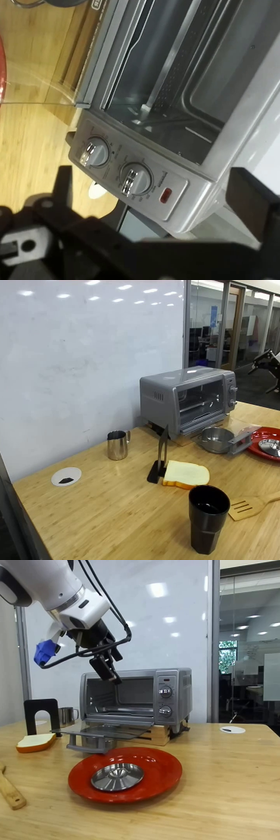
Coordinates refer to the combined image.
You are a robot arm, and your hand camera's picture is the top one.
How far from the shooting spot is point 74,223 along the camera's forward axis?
94 millimetres

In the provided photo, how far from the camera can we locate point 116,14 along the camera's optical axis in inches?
13.16

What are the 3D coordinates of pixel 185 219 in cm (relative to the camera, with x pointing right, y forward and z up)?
(5.1, 33.4, -8.9)

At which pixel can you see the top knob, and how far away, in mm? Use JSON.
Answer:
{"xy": [137, 180], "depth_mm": 330}

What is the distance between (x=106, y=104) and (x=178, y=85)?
178 millimetres

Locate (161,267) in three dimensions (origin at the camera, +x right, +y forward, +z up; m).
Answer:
(0.005, 0.076, -0.033)

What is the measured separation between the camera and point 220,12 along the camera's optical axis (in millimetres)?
492

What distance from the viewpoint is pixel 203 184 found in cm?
31.5

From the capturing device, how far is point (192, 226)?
13.64 inches

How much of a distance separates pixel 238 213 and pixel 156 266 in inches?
3.77

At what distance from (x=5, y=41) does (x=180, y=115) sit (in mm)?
272

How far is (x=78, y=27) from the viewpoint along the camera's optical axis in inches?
14.12

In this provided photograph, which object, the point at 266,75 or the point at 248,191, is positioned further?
the point at 266,75

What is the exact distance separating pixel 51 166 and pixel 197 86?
0.297m

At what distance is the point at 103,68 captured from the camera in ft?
1.166

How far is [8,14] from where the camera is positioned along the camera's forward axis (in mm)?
296

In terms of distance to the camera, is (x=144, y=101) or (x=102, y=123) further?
(x=144, y=101)

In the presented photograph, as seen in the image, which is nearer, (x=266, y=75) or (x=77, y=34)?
(x=266, y=75)

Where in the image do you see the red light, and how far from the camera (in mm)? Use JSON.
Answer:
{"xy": [165, 195], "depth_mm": 330}
